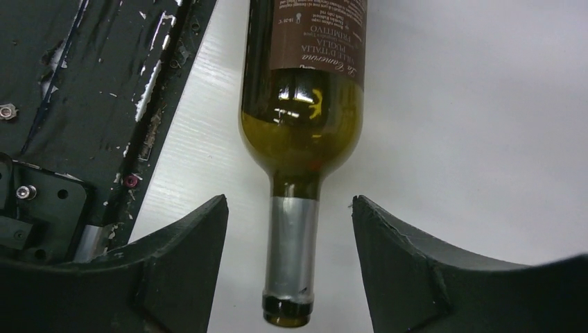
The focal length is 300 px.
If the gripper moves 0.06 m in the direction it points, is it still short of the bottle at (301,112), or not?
No.
